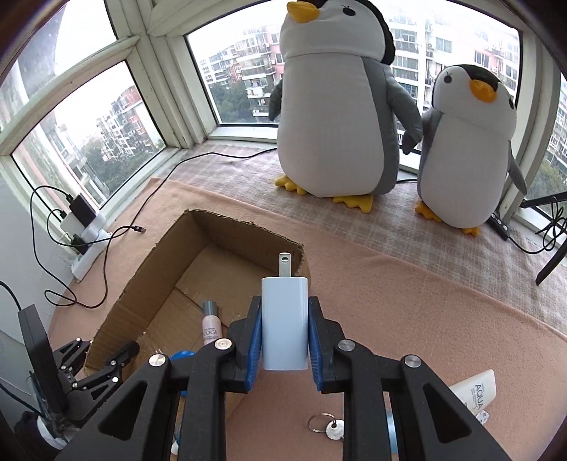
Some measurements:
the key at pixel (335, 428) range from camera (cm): 14.1
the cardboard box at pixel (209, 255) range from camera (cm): 27.6
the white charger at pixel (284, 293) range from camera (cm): 10.2
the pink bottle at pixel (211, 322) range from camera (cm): 20.2
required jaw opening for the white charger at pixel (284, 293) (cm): 2.2
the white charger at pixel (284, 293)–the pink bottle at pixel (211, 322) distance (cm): 13.5
